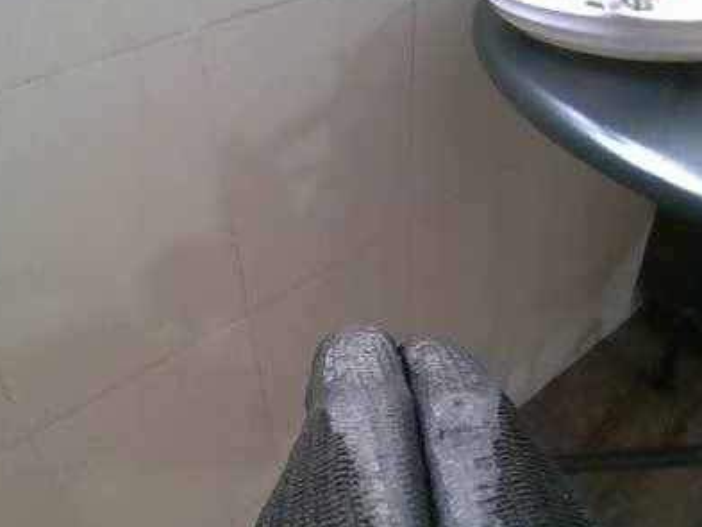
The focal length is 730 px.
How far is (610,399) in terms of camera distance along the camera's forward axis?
1.099 metres

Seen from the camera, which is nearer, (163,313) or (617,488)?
(163,313)

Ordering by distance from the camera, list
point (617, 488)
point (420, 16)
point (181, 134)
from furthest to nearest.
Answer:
point (617, 488) → point (420, 16) → point (181, 134)

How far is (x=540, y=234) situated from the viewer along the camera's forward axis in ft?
2.879

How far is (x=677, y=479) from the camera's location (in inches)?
37.69

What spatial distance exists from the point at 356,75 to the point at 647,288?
0.846 m

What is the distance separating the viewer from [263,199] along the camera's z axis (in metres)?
0.548

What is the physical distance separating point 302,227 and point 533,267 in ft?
1.344

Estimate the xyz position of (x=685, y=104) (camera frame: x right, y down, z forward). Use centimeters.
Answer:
(16.3, -7.8, 35.8)

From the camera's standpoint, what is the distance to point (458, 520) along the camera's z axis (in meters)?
0.062

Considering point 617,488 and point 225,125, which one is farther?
point 617,488

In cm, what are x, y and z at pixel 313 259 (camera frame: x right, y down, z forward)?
(-3.2, -0.3, 61.7)

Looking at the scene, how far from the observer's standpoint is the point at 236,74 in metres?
0.484

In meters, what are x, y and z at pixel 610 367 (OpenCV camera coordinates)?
(0.410, 0.164, 1.147)

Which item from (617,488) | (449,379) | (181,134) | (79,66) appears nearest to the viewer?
(449,379)

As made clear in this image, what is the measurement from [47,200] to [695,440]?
945mm

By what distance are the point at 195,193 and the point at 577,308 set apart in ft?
2.387

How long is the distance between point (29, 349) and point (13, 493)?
12.1 cm

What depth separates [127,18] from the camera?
417 mm

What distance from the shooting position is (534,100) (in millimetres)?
383

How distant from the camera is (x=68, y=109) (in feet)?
1.370

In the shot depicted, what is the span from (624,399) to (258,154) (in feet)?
2.621

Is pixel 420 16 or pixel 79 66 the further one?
pixel 420 16
